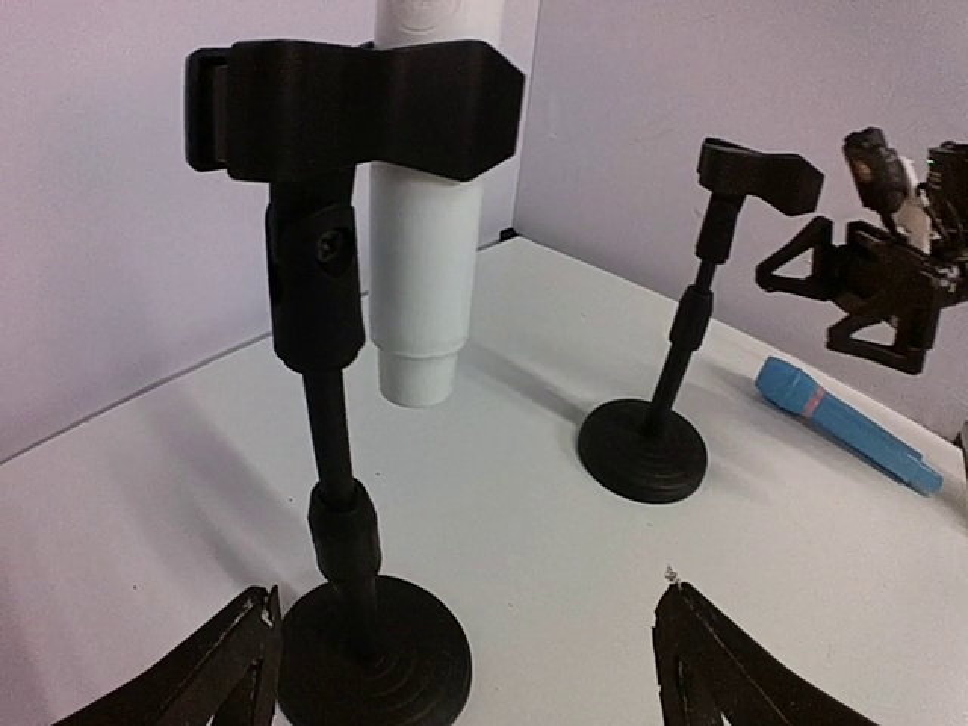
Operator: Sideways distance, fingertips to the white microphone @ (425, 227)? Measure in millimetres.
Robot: 12 millimetres left
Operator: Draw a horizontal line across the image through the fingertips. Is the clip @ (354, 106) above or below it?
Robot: Above
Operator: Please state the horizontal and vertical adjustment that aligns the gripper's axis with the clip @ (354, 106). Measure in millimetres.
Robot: 23 millimetres left / 92 millimetres up
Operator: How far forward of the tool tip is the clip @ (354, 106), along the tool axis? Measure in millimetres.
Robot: Around 44 millimetres
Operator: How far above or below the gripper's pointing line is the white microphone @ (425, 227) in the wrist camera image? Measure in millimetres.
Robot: 61 millimetres up
